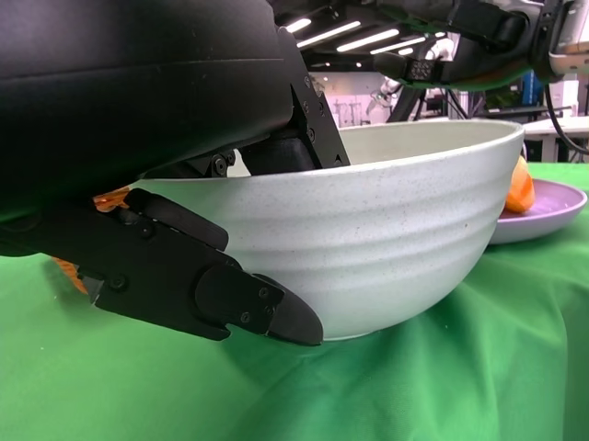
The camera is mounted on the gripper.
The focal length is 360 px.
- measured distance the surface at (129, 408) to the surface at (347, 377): 9.8 centimetres.
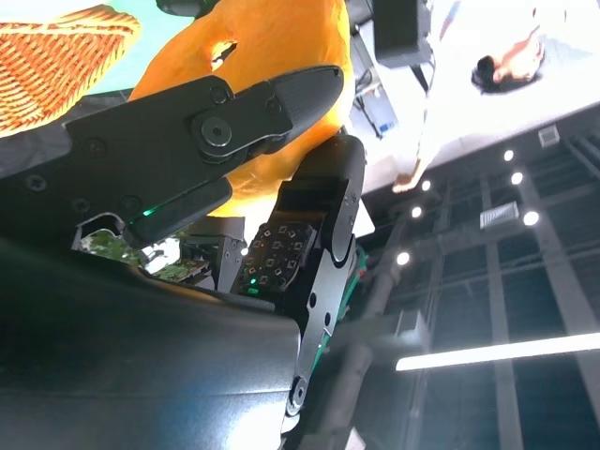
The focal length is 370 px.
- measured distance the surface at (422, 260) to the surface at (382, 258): 53.4 centimetres.
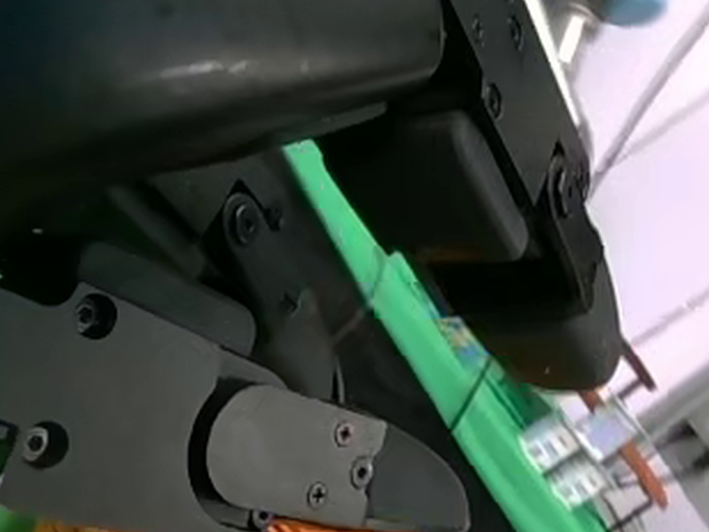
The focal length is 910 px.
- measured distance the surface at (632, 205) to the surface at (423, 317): 133.8 centimetres.
